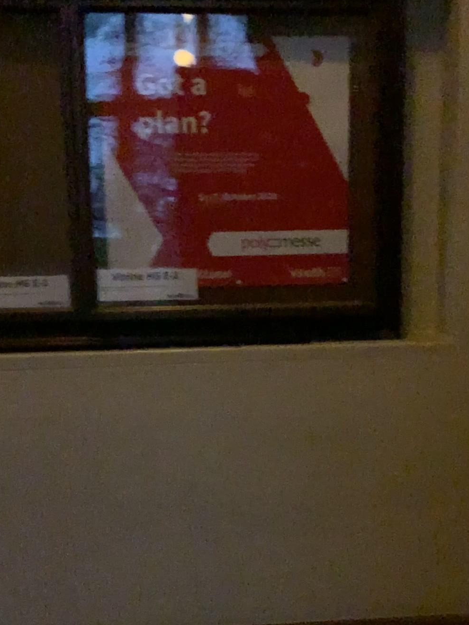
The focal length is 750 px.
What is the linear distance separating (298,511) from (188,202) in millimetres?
853

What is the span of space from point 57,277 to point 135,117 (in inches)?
17.7

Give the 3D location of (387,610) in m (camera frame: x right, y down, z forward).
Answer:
(0.41, 0.80, 2.00)

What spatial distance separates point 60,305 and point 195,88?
640 millimetres

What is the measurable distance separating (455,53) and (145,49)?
0.78m

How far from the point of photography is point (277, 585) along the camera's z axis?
1985 millimetres

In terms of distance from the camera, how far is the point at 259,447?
6.31 feet

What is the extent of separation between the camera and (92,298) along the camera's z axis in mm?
1884

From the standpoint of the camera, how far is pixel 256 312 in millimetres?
1896

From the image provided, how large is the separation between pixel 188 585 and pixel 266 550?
0.23m

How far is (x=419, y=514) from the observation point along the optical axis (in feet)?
6.44

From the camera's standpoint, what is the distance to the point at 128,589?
1.97 meters

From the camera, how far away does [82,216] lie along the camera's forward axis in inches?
76.1

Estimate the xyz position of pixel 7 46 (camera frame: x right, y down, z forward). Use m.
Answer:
(-0.56, -0.66, 1.89)

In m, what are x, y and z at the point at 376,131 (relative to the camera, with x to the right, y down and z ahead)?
(0.35, -0.45, 1.85)

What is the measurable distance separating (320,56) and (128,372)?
935mm

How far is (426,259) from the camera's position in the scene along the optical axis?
2015mm

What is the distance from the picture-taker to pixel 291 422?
75.4 inches
